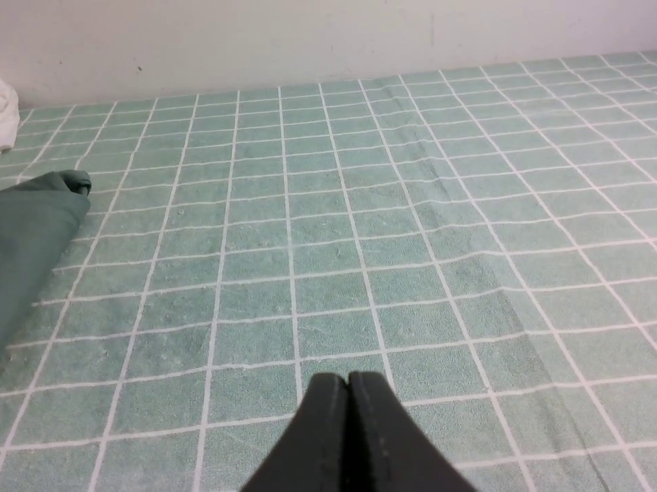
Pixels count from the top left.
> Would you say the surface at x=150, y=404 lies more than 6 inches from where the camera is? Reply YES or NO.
YES
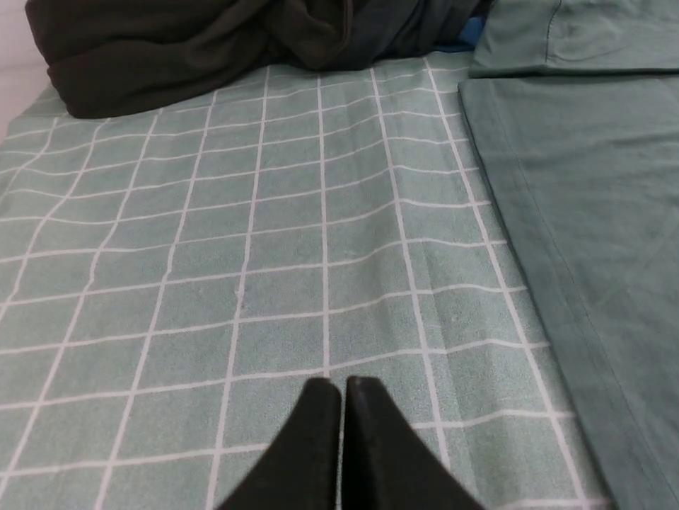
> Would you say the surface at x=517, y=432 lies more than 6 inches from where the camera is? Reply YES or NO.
YES
